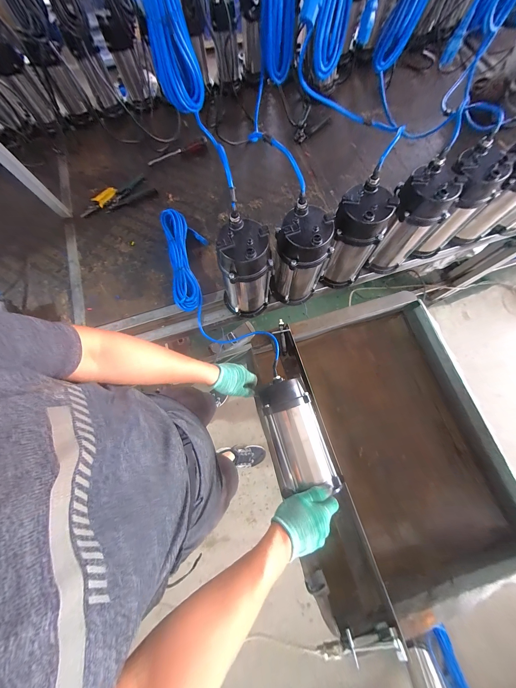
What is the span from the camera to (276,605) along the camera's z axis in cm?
107.1

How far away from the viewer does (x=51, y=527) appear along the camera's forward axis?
16.7 centimetres

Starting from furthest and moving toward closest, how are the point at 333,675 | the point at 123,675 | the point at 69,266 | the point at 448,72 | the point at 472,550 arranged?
the point at 333,675 > the point at 448,72 > the point at 69,266 > the point at 472,550 > the point at 123,675

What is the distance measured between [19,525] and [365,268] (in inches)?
32.75

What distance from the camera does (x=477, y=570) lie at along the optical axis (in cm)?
53.6

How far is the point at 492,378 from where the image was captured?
4.277 ft

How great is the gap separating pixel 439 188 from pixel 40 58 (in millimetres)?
1230

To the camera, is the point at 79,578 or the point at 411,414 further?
the point at 411,414

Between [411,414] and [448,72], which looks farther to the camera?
[448,72]

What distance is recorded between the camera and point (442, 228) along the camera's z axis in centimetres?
62.4

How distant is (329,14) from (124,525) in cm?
79.7

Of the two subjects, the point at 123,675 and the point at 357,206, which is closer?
the point at 123,675

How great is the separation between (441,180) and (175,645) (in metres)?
0.909

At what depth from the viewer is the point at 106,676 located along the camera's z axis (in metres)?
0.161

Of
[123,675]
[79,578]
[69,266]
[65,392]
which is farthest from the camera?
[69,266]

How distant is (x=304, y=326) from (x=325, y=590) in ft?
2.076

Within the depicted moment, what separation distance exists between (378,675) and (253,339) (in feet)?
5.443

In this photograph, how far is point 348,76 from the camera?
2.833 feet

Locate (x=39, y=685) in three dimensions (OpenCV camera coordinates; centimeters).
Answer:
(-13.1, 20.4, 13.1)

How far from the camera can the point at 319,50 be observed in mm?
415

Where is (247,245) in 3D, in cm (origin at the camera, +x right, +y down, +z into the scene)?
(-2.2, -20.5, 45.5)

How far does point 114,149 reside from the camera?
2.800 feet

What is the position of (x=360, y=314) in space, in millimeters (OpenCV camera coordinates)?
(314, -91, 673)
